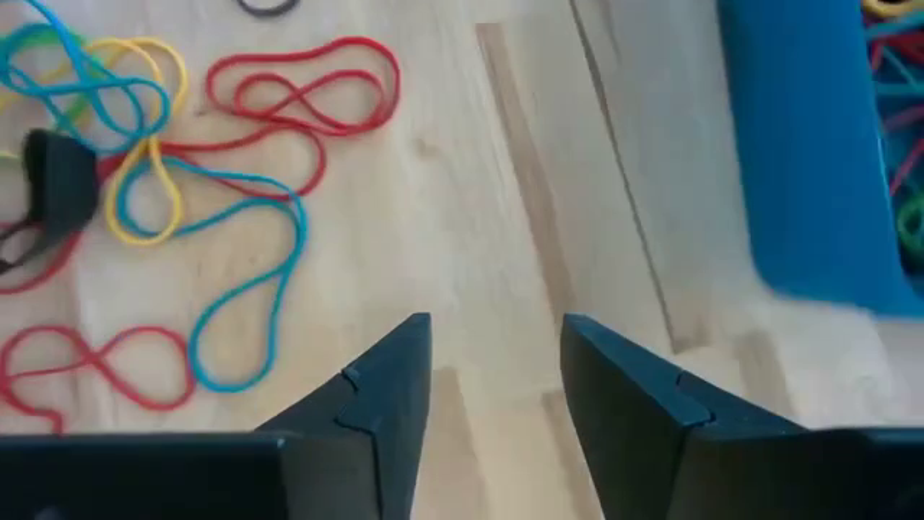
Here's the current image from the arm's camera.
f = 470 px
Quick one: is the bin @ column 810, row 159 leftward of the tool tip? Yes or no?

No

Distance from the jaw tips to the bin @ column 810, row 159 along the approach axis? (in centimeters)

About 6.5 centimeters, forward only.

